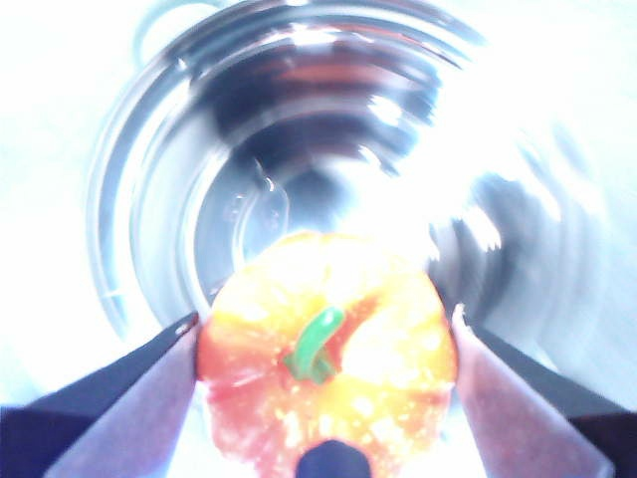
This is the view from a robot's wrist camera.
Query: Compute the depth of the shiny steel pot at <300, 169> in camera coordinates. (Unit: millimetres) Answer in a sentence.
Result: The photo places the shiny steel pot at <300, 169> at a depth of 318 mm.
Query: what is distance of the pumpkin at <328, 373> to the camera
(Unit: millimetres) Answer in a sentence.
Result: The depth of the pumpkin at <328, 373> is 115 mm.
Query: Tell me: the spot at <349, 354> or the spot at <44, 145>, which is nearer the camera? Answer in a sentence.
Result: From the camera's viewpoint, the closer of the spot at <349, 354> and the spot at <44, 145> is the spot at <349, 354>.
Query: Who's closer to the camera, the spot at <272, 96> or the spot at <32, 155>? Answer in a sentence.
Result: Depth-wise, of the spot at <272, 96> and the spot at <32, 155>, the nearer is the spot at <272, 96>.
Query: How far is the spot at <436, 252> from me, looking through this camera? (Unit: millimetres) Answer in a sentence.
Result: Measured from the camera, the spot at <436, 252> is 311 mm away.
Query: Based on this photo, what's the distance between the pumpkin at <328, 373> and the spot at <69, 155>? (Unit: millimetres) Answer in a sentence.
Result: Taking depth into account, the pumpkin at <328, 373> and the spot at <69, 155> are 301 mm apart.
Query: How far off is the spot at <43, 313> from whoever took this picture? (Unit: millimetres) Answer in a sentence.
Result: The spot at <43, 313> has a depth from the camera of 304 mm.
